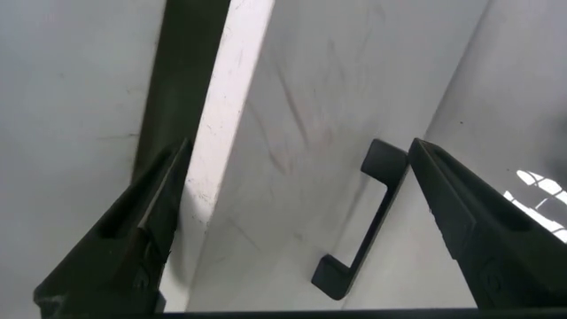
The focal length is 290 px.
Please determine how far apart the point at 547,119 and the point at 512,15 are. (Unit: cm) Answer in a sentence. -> My estimate is 18.7 cm.
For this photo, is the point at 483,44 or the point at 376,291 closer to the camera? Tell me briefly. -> the point at 483,44
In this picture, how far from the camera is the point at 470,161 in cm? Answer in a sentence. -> I'd estimate 51.4 cm.
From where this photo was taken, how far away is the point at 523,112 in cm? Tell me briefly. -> 47.2 cm or so.
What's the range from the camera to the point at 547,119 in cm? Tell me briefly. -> Around 45.3 cm.
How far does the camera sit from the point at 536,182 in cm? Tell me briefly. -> Estimated at 46.0 cm.
